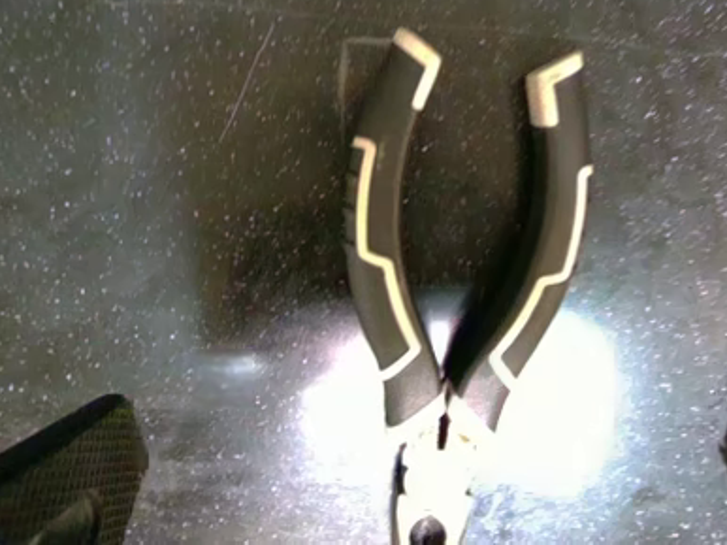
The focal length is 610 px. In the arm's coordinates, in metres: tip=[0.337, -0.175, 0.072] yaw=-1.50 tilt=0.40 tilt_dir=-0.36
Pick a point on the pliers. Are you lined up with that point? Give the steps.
Pliers: pixel (443, 402)
Where the gripper would land: (399, 342)
Error right in the image ≈ 0.011 m
Error up in the image ≈ -0.016 m
Image right, in the arm's axes = (cos(yaw), sin(yaw)) = (cos(-1.50), sin(-1.50)) = (0.071, -0.997)
Image up, in the arm's axes = (-sin(yaw), cos(yaw)) = (0.997, 0.071)
Move = error right × image right + error up × image up = 0.011 × (0.071, -0.997) + (-0.016) × (0.997, 0.071) = (-0.015, -0.012) m
Goal = tip + move = (0.337, -0.175) + (-0.015, -0.012) = (0.322, -0.187) m
Distance to move = √((-0.015)² + (-0.012)²) = 0.019 m
Lined up (within 0.02 m)? 0.019 < 0.02, so yes
